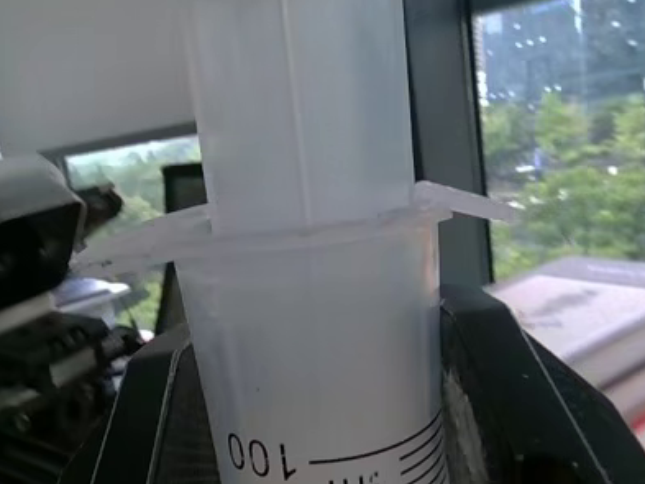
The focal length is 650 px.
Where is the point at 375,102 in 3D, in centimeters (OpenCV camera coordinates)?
(0.6, -1.6, 7.6)

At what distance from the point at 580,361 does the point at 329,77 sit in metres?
0.415

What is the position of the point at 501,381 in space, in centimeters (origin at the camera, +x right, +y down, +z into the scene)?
(1.9, 1.5, 7.2)

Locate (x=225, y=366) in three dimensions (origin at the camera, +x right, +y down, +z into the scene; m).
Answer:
(-0.012, 0.016, 0.080)

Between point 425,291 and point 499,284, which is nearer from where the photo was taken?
point 425,291

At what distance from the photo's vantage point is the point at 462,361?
3.15 inches

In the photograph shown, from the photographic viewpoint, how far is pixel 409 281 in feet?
0.259

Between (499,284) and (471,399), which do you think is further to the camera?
(499,284)

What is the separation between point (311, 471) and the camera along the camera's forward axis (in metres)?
0.079

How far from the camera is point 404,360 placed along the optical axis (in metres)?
0.080

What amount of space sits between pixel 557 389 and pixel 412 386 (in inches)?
0.70

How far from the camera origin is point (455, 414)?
83mm

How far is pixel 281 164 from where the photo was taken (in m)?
0.075

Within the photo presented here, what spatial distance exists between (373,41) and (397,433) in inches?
1.84

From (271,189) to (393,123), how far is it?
1.6 cm

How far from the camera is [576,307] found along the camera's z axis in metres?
0.495

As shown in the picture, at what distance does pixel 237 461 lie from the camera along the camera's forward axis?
0.270 feet

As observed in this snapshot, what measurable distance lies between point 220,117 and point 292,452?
41mm

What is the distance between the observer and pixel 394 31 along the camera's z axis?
0.077m

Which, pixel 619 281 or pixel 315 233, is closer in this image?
pixel 315 233
